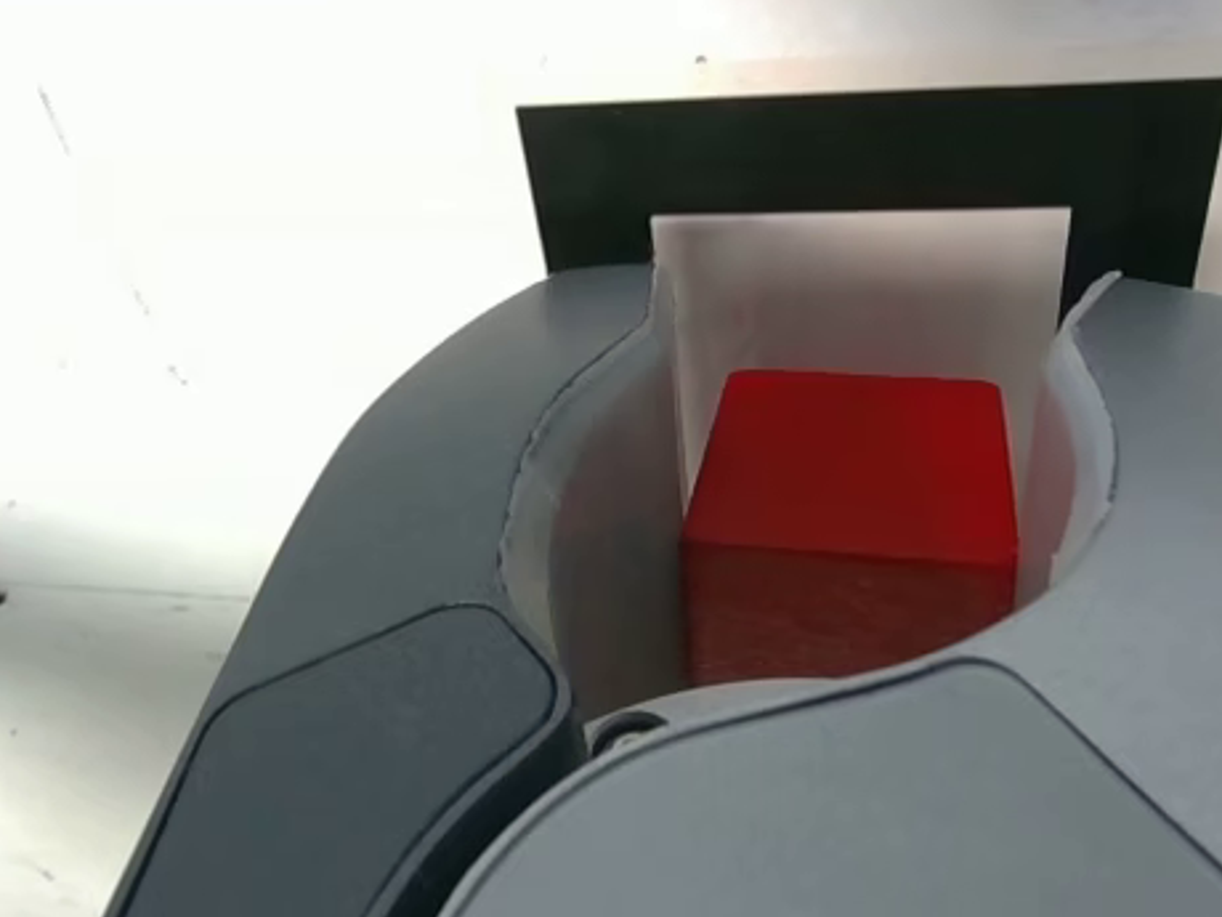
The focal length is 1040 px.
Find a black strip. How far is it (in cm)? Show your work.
Position in the image: (1111, 152)
Edge pixels: (539, 217), (1210, 191)
Size in pixels = sqrt((1210 - 539)^2 + (217 - 191)^2) = 672 px
Physical size: about 9.7 cm
Depth = focal length * physical size / size in pixels = 1040 * 9.7 / 672 = 15.0 cm
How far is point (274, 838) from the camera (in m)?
0.06
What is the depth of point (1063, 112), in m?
0.14
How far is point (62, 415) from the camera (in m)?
0.21
